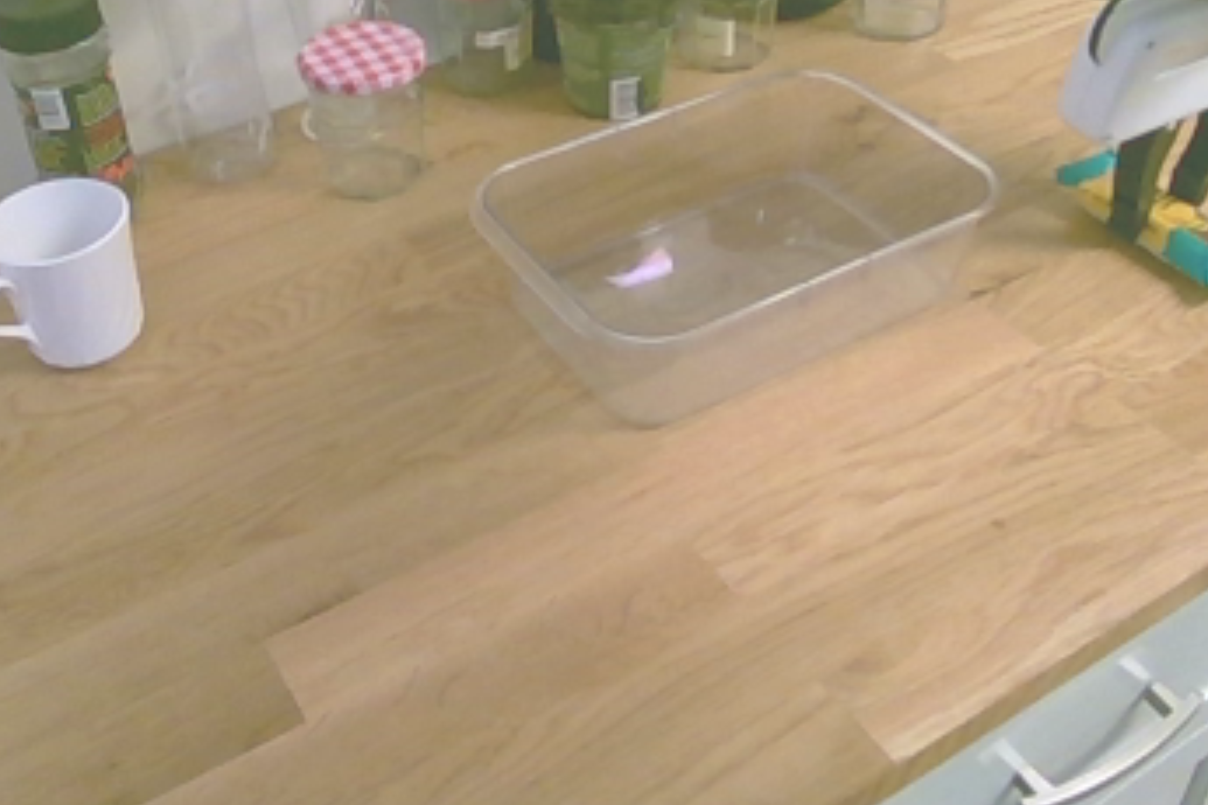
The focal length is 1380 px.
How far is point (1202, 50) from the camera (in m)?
0.724
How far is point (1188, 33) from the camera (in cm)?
70.4
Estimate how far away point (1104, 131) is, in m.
0.722
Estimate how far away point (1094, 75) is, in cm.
71.3
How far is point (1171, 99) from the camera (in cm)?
73.2
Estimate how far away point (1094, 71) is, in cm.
71.3
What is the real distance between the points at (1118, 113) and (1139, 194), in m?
0.103
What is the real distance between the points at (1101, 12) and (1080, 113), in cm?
6.0
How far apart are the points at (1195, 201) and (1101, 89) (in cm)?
16.4
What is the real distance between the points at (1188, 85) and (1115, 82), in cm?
6.0
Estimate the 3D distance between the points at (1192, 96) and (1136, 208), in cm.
9.0
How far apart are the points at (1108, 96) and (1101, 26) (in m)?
0.038
